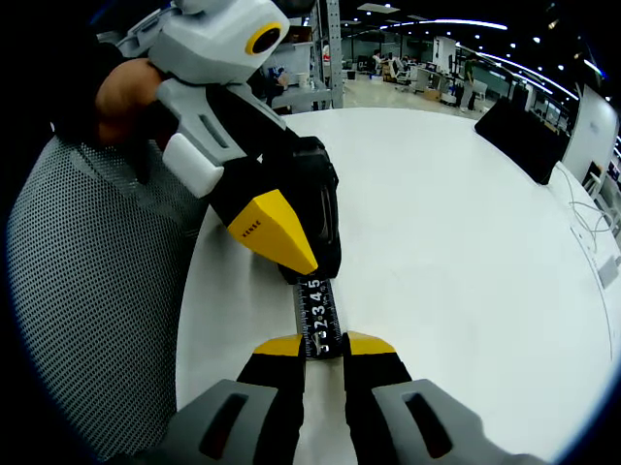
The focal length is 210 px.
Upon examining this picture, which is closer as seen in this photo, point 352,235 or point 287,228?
point 287,228

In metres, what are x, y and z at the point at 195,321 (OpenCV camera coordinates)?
(-0.099, 0.067, 0.134)

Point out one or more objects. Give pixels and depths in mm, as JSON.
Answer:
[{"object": "blade", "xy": [317, 310], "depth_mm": 124}]

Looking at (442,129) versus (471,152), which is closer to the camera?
(471,152)

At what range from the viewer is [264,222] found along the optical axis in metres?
0.09

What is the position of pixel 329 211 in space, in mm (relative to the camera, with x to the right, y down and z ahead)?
(6, -15, 117)

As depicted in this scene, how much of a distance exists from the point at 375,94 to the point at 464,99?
6.467 ft

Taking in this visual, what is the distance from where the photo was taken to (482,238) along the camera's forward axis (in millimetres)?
161

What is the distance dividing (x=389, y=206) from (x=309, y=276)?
11.1 cm

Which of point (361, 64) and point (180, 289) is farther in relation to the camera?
point (361, 64)

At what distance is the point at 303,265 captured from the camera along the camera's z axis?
4.20 inches

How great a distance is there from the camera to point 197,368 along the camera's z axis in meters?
0.11

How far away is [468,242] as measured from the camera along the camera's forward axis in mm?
160

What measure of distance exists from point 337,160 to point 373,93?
3894mm

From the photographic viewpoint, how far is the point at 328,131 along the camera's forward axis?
325 mm

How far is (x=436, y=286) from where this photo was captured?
0.14 meters

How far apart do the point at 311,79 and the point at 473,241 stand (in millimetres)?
1236

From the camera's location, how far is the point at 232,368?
11.2cm
